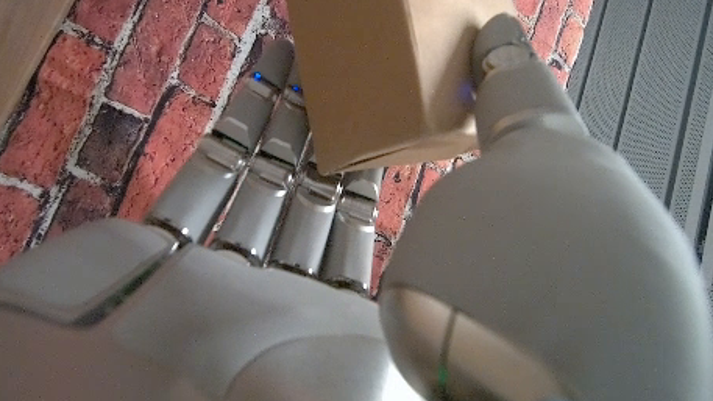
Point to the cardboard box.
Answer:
(372, 7)

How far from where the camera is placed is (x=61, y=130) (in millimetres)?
404

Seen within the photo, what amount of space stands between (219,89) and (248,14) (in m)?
0.11

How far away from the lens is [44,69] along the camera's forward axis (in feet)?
1.27

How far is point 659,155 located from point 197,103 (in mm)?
1533

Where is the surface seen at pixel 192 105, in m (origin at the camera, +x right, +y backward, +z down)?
(-0.228, -0.466, -0.123)

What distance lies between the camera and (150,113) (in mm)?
439

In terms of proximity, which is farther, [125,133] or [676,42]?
[676,42]

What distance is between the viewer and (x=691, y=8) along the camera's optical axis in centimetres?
135.5

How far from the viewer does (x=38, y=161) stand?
0.40 m

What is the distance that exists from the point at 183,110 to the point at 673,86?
1.67 metres

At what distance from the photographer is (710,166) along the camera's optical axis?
118.2cm

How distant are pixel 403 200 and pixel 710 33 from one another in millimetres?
1460

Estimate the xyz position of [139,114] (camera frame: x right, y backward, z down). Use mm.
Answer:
(-283, -434, -104)

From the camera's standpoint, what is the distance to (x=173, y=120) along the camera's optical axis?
0.45 m

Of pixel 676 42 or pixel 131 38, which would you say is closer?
pixel 131 38

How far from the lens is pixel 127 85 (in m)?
0.42
